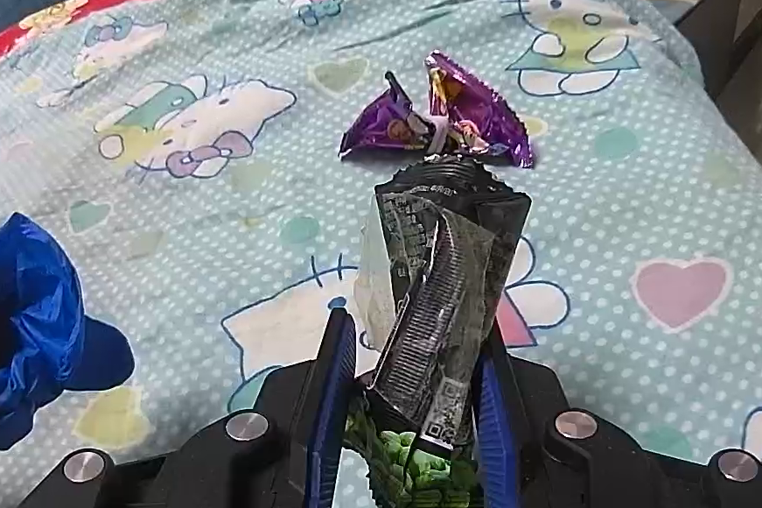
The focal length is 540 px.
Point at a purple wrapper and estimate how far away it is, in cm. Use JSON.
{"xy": [483, 123], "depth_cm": 23.4}
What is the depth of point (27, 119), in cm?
35.9
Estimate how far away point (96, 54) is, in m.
0.401
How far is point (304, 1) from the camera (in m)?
0.358
